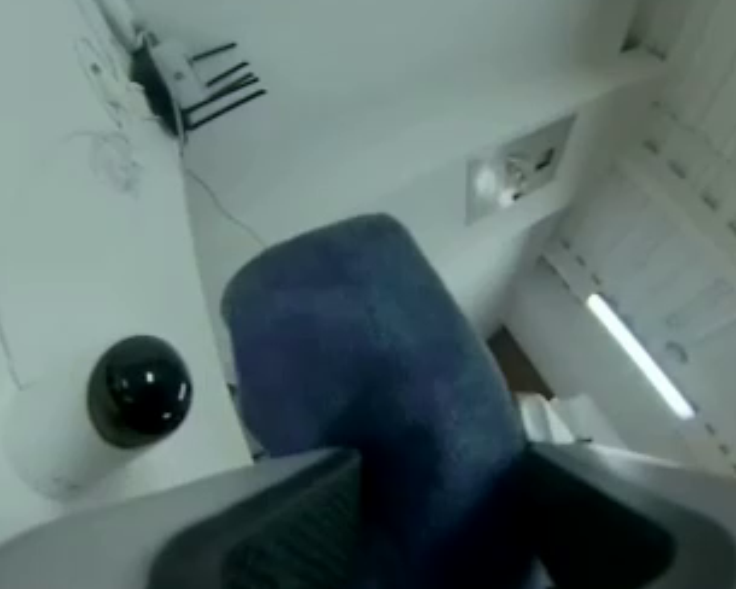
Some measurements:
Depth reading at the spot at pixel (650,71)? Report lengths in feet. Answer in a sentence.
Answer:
That's 4.2 ft.
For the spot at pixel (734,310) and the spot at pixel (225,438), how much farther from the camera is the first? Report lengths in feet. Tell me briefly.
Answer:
4.0 ft more distance.
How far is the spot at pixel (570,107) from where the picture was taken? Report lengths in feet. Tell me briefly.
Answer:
4.1 ft, roughly.
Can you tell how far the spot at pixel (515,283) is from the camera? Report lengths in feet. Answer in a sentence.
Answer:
The depth is 11.4 ft.
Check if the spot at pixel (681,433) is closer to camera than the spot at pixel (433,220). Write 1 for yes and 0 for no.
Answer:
0
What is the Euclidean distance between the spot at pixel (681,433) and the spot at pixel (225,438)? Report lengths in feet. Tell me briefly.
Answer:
Around 12.5 ft, point to point.
